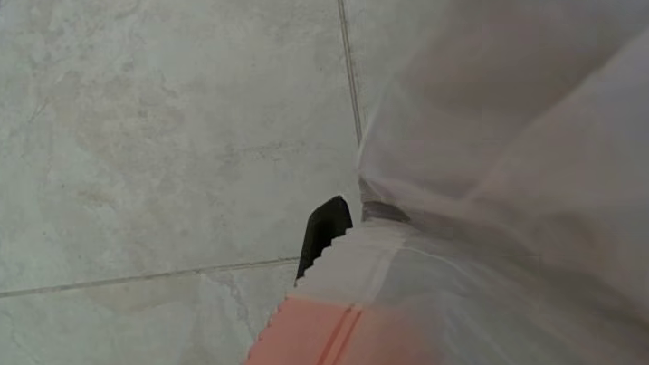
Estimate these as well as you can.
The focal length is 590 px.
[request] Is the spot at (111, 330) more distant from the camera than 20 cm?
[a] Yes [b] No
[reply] [a] Yes
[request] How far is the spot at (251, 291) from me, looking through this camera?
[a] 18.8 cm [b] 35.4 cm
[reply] [b] 35.4 cm
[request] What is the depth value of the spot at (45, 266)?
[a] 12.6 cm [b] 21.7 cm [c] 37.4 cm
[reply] [c] 37.4 cm
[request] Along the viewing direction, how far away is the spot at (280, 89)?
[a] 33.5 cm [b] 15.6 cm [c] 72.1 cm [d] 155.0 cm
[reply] [a] 33.5 cm
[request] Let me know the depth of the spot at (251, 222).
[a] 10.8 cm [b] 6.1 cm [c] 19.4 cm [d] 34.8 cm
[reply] [d] 34.8 cm
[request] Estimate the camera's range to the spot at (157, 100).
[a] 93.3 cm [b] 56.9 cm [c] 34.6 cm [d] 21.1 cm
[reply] [c] 34.6 cm
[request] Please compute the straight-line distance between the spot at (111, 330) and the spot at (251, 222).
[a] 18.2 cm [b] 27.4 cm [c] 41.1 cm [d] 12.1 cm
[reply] [d] 12.1 cm
